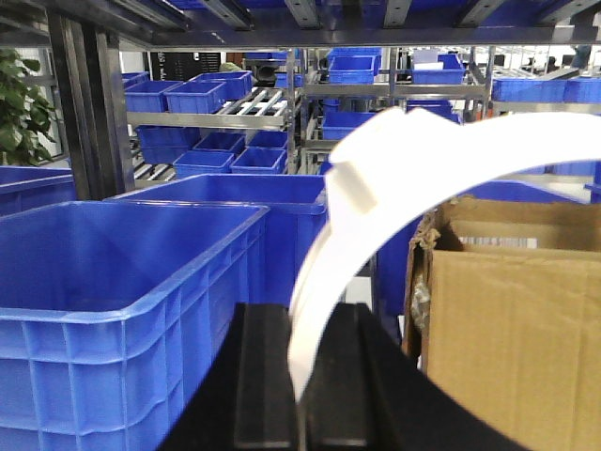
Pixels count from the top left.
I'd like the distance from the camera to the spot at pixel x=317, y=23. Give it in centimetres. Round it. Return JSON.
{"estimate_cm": 102}
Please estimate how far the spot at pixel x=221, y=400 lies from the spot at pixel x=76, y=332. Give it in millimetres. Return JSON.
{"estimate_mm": 239}
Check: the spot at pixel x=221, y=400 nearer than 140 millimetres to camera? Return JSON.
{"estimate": true}
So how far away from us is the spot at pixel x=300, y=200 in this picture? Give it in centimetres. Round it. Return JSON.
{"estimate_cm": 102}
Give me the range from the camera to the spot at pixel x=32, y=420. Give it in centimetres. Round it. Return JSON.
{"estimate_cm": 30}
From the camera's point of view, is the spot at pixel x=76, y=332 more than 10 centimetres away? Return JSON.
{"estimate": true}
